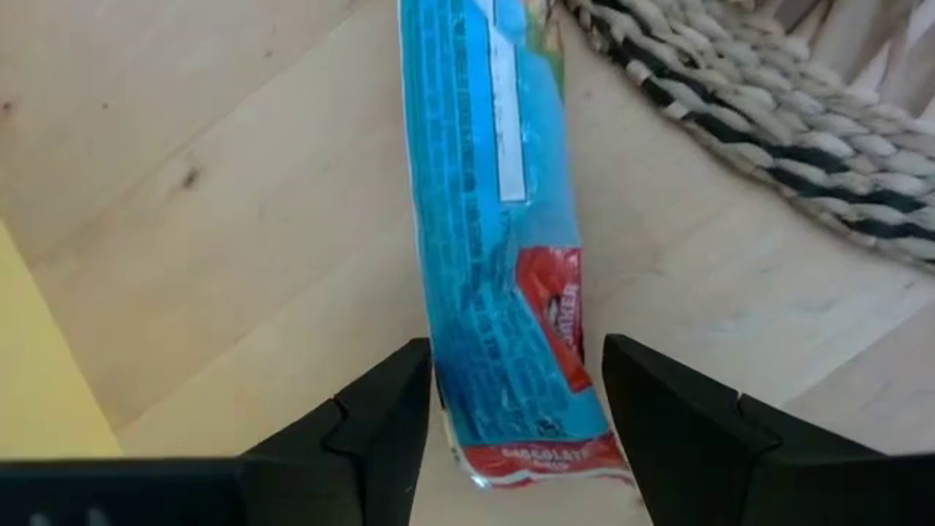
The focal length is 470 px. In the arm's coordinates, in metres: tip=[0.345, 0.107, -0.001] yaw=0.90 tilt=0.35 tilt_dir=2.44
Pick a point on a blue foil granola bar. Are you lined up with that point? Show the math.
Blue foil granola bar: at (490, 219)
Where the gripper would land: (515, 350)
Error right in the picture ≈ -0.006 m
Error up in the picture ≈ 0.028 m
Picture right, in the arm's axes = (cos(yaw), sin(yaw)) = (cos(0.90), sin(0.90)) = (0.622, 0.783)
Picture up, in the arm's axes = (-sin(yaw), cos(yaw)) = (-0.783, 0.622)
Move = error right * picture right + error up * picture up = -0.006 * (0.622, 0.783) + 0.028 * (-0.783, 0.622) = (-0.026, 0.013) m
New position = tip + move = (0.345, 0.107) + (-0.026, 0.013) = (0.319, 0.120) m
Distance to move = sqrt((-0.026)^2 + 0.013^2) = 0.029 m
Lined up (within 0.02 m)? 0.029 >= 0.02, so no
